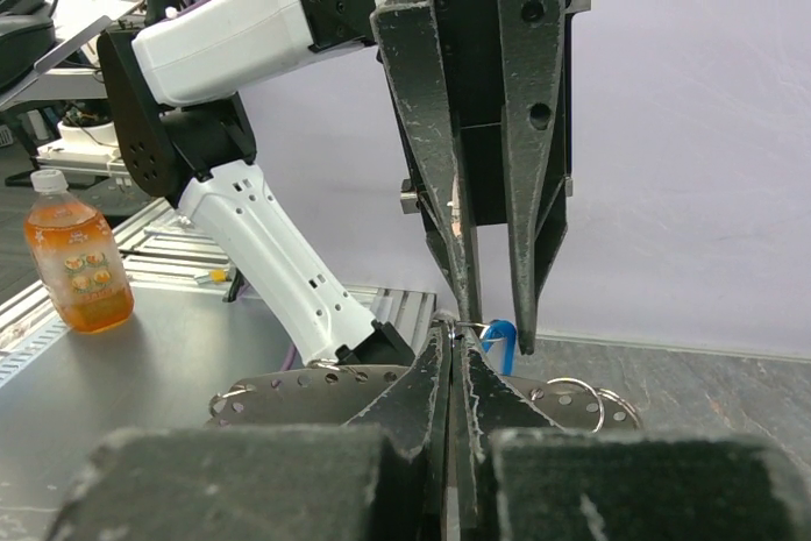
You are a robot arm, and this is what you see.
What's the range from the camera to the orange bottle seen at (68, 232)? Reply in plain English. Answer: The orange bottle seen at (68, 232) is at a depth of 58 centimetres.
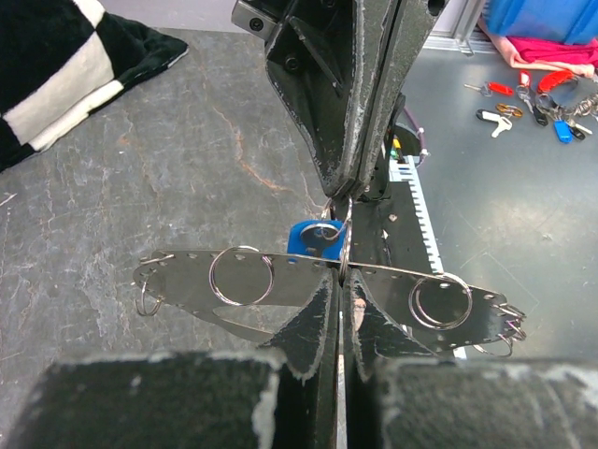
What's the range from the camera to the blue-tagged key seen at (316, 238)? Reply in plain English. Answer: The blue-tagged key seen at (316, 238) is at a depth of 16 centimetres.
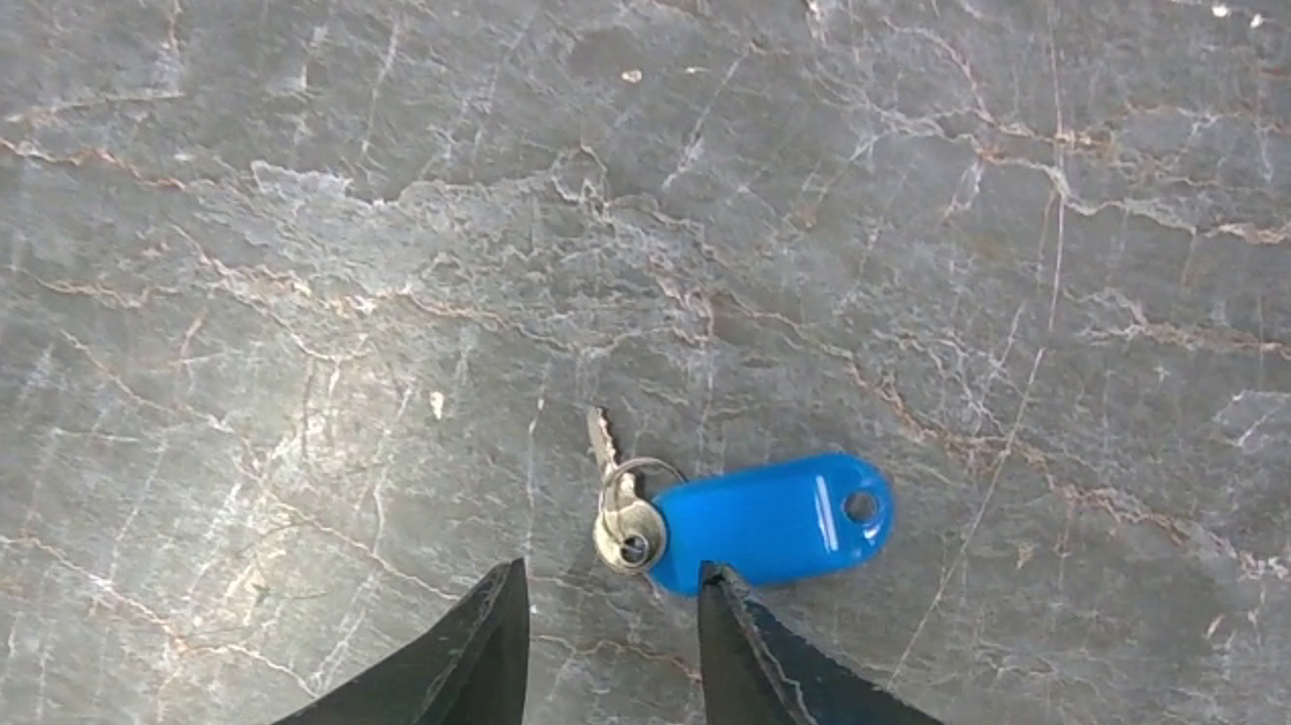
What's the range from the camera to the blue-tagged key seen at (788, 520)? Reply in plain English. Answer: The blue-tagged key seen at (788, 520) is at a depth of 16 centimetres.
